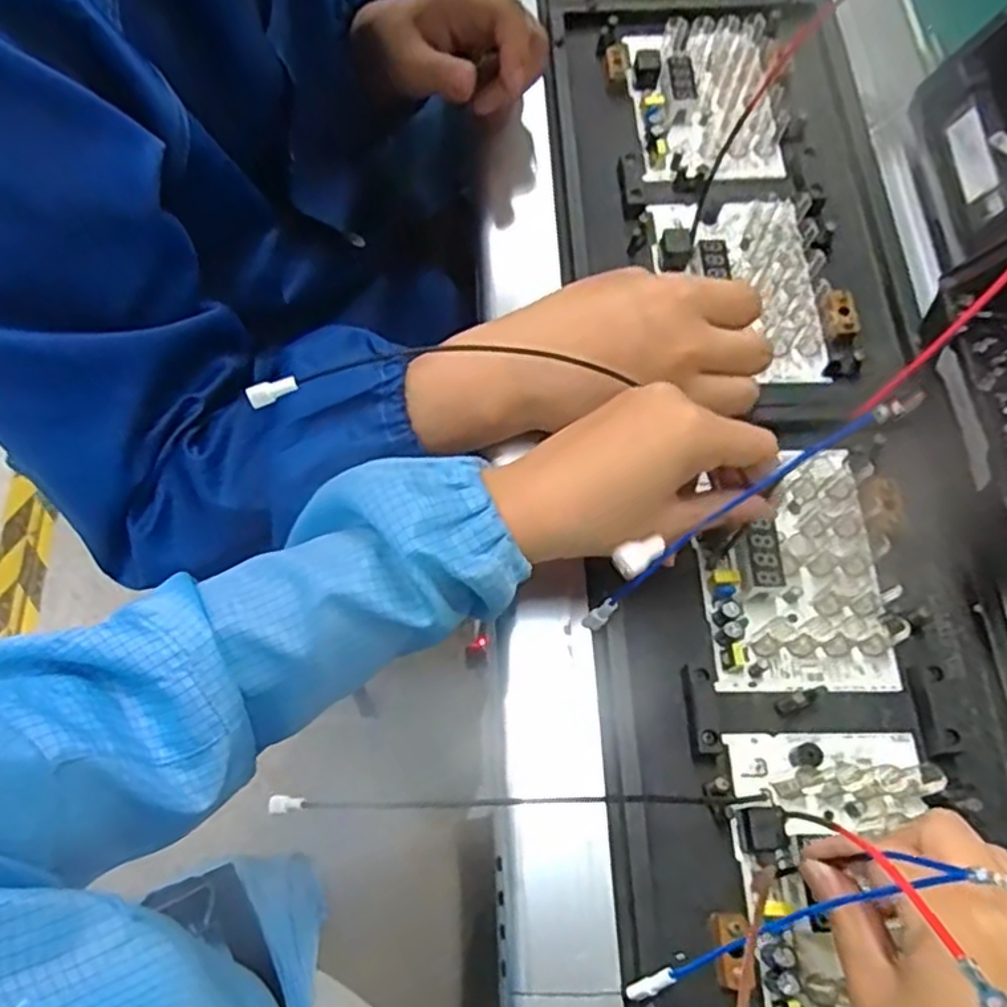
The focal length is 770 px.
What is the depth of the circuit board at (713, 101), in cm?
51.9
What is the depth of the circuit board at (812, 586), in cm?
39.3
